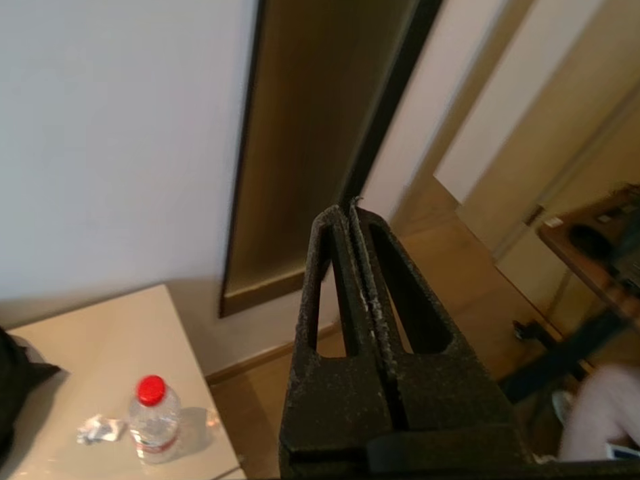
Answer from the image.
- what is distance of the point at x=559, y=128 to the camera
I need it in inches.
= 65.6
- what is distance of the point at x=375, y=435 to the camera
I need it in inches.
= 2.8
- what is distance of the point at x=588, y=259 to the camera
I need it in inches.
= 33.9
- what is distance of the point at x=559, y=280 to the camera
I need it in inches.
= 73.5
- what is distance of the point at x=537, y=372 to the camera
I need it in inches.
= 52.7
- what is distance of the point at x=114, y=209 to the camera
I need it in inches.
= 23.6
